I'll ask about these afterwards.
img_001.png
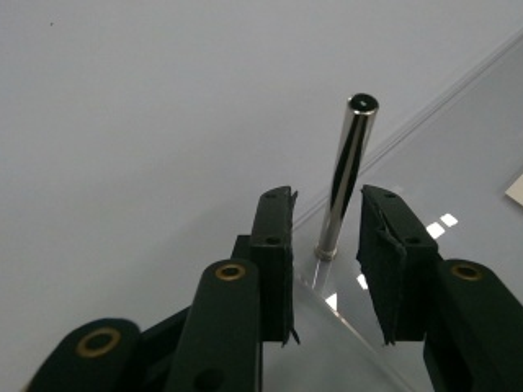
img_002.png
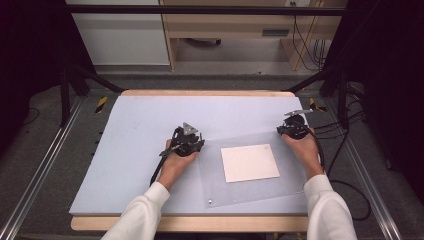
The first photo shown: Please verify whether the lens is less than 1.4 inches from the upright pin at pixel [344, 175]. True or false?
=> False
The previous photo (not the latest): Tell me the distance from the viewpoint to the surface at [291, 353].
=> I'd say 4.3 inches.
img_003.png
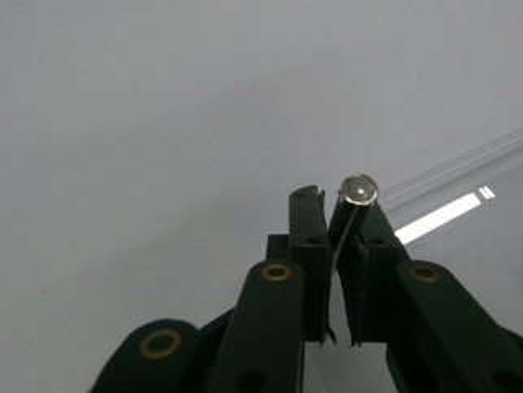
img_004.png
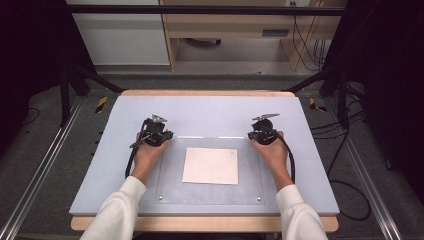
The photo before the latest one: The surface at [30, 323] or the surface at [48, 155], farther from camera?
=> The surface at [48, 155] is further away.
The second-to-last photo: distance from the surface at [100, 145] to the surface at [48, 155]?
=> They're about 0.8 inches apart.
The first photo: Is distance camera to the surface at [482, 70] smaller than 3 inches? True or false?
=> False
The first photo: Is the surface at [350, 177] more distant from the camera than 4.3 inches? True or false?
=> False
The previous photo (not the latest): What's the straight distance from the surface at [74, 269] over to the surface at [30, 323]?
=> ~0.8 inches
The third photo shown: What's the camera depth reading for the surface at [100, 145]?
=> 6.2 inches, roughly.
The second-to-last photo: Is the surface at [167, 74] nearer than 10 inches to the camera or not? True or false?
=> True
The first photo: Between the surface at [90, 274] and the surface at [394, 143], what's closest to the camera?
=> Closer: the surface at [90, 274]
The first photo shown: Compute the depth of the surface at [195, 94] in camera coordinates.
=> Somewhere near 6.9 inches.
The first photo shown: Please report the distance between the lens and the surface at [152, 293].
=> 4.8 inches from the camera.
